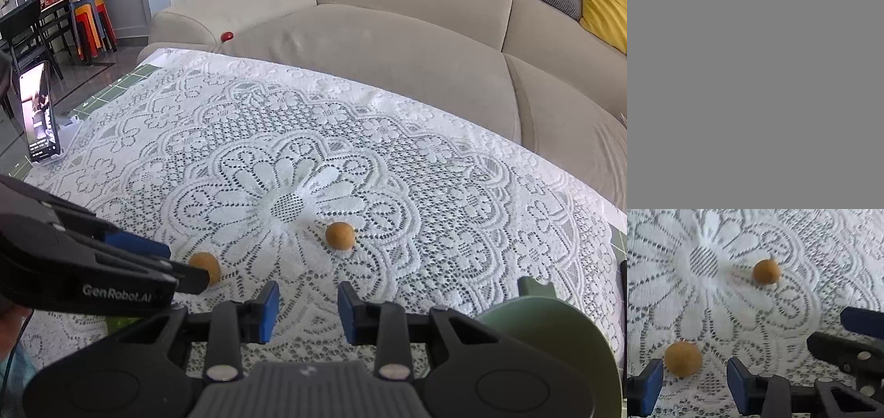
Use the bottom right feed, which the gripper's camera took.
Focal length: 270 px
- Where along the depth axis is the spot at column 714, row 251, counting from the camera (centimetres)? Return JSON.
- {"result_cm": 25.7}
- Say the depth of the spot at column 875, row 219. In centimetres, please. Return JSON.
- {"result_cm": 43.6}
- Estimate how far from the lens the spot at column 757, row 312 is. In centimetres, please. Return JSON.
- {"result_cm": 24.9}
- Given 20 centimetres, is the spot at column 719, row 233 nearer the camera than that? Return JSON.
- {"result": false}
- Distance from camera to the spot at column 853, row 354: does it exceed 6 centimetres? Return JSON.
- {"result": true}
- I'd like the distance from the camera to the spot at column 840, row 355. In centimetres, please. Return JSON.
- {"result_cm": 15.4}
